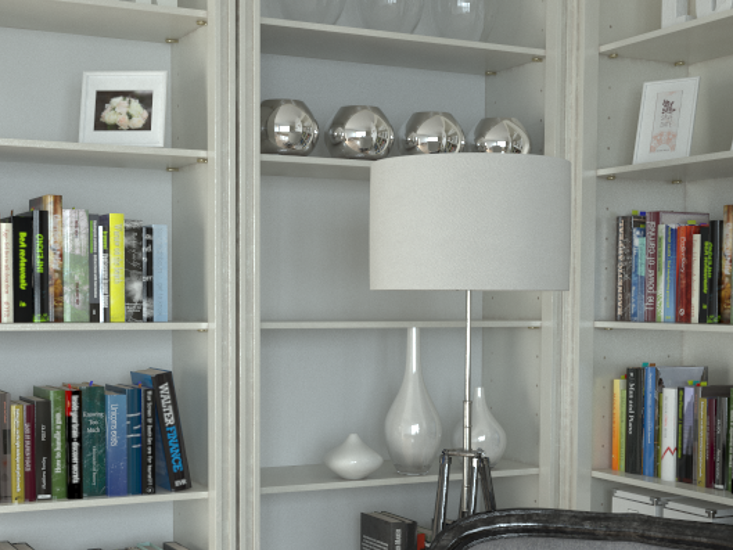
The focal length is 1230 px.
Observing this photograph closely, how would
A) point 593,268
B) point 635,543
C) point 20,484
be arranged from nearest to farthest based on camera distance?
point 635,543 → point 20,484 → point 593,268

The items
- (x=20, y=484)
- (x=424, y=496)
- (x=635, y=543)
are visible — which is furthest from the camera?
(x=424, y=496)

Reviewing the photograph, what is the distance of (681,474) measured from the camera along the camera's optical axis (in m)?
3.13

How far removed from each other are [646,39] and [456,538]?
145 centimetres

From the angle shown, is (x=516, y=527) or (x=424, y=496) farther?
(x=424, y=496)

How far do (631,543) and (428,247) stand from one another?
710mm

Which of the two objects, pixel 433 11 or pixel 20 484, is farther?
pixel 433 11

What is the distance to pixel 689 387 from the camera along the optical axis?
3173 mm

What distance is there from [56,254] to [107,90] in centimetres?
42

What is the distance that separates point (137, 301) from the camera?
2902 millimetres

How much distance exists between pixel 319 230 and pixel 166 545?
970 millimetres

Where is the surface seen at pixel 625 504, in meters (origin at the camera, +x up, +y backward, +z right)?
(-0.62, -3.27, 0.70)

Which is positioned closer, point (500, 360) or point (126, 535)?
point (126, 535)

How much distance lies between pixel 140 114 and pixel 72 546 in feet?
3.65

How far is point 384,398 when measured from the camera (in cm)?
353

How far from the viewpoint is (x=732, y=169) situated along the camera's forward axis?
3.20m

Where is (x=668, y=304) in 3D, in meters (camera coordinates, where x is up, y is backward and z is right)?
(-0.08, -3.21, 0.78)

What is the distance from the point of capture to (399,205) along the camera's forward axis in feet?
8.24

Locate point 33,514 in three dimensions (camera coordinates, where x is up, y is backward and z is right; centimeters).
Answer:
(-61, -306, -84)

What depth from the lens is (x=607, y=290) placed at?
3399 mm

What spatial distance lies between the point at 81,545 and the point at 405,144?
1.34 metres

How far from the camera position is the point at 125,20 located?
298cm

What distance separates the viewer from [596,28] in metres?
3.36
